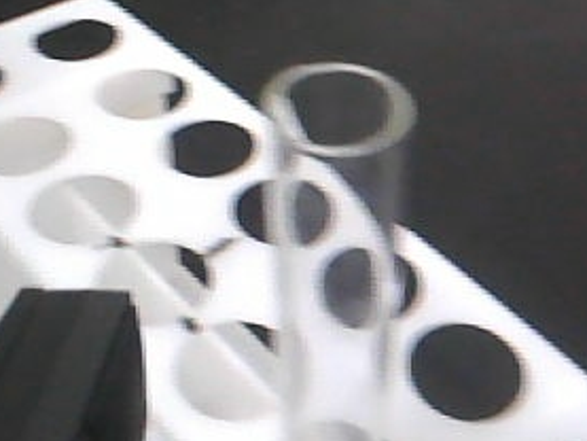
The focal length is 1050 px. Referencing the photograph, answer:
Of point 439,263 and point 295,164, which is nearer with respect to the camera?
point 295,164

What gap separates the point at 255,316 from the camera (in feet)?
0.767

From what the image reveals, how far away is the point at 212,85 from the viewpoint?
0.298 m

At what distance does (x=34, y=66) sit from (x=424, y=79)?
0.701 ft

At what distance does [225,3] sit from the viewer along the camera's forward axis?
1.659 feet

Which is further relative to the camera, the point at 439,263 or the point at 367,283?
the point at 439,263

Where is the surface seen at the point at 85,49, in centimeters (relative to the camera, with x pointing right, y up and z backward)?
(-7.4, 6.1, -37.8)

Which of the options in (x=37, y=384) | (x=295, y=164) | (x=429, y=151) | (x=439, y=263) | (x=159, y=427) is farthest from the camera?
(x=429, y=151)

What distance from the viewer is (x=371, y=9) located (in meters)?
0.505

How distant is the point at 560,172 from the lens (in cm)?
41.9

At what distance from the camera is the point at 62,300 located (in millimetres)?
114

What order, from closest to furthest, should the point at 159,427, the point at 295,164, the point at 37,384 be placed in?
the point at 37,384, the point at 295,164, the point at 159,427

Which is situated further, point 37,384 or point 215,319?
point 215,319

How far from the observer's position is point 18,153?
0.282 meters

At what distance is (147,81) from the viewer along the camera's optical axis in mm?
304

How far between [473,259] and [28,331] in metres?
0.287

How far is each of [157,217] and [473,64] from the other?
10.06 inches

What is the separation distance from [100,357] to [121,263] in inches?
5.51

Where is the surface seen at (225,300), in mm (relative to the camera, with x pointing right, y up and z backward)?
(-15, -17, -236)

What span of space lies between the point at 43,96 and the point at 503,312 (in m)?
0.138

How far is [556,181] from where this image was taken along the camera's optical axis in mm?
415

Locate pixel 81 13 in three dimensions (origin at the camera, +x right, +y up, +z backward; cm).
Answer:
(-6.3, 6.2, -31.5)

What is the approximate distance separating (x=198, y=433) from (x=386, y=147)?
0.105 m
